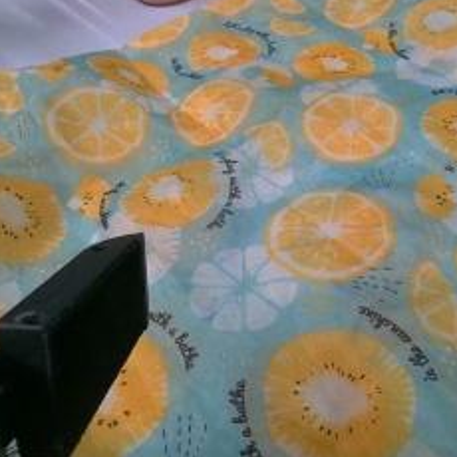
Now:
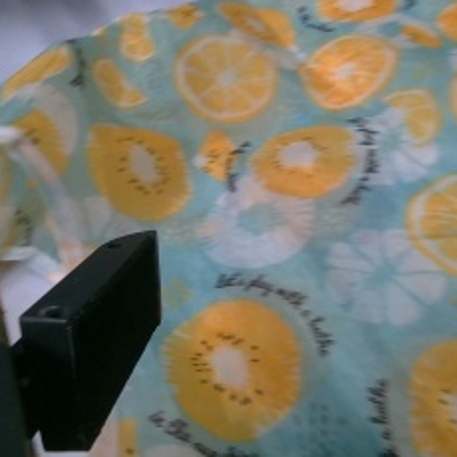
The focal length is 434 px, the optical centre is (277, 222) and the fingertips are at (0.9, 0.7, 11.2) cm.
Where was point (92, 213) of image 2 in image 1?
out of view
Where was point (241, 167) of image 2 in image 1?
[114, 205]
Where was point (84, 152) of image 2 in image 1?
out of view
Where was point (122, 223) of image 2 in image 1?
out of view
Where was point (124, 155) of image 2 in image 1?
out of view
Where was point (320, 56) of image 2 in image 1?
[191, 100]
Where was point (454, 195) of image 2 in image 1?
[306, 210]
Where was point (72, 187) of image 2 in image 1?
out of view
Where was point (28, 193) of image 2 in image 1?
out of view
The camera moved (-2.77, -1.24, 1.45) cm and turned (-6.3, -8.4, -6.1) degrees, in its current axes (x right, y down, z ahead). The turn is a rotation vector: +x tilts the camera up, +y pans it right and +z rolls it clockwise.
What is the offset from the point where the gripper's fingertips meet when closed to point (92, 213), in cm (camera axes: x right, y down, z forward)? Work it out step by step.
In image 1: out of view, so can't triangulate
Depth by eye ≈ 16.5 cm
Right of the camera = (x − centre x) × depth / focal length = (92 − 277) × 16.5 / 434 = -7.0 cm
Down from the camera = (y − centre y) × depth / focal length = (213 − 222) × 16.5 / 434 = -0.3 cm
Offset = (right, down, depth) − fingertips = (-7.0, -0.3, 16.5) − (0.9, 0.7, 11.2) = (-7.9, -1.0, 5.3) cm
Between the fingers? no
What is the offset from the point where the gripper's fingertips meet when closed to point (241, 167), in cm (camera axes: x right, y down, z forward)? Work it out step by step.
In image 1: (114, 205)
Lens distortion: small
With the camera's turn undone = (114, 205) rotated by (6.3, 8.4, 6.1) degrees = (187, 145)
Parallax in x = 187 − 241 = -54 px
Pixels from centre = 187 − 277 = -90 px
Depth = (focal length × move right − pixels from centre × move ahead) / parallax = (434 × (-2.77) − (-90) × 1.45) / (-54) = (-1202.18 − (-130.5)) / (-54) = -1071.68 / (-54) = 19.8 cm
Right of the camera = (x − centre x) × depth / focal length = (241 − 277) × 19.8 / 434 = -1.6 cm
Down from the camera = (y − centre y) × depth / focal length = (167 − 222) × 19.8 / 434 = -2.5 cm
Offset = (right, down, depth) − fingertips = (-1.6, -2.5, 19.8) − (0.9, 0.7, 11.2) = (-2.5, -3.2, 8.6) cm
Between the fingers? no
